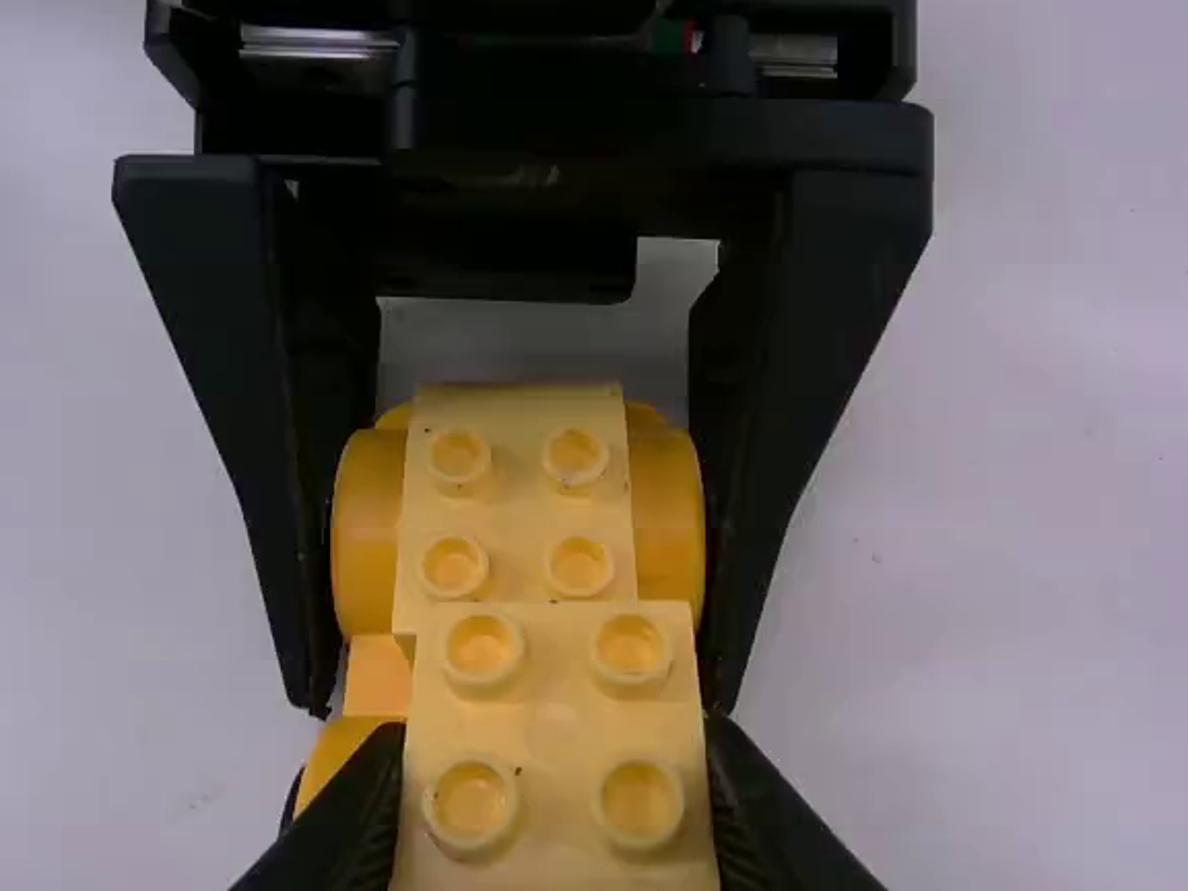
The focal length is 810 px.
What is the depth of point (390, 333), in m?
0.174
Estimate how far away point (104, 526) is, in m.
0.153
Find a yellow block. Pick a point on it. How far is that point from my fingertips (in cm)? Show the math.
Where the fingertips would meet: at (565, 768), depth ≈ 9.5 cm
Yellow block: at (553, 834), depth ≈ 8.0 cm
Forward = object depth − fingertip depth = 8.0 − 9.5 = -1.5 cm
Right of the fingertips ≈ -0.1 cm
Down from the fingertips ≈ 0.1 cm
Straight-line distance = √(forward² + right² + down²) = √((-1.5)² + (-0.1)² + 0.1²) = 1.5 cm
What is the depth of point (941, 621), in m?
0.144
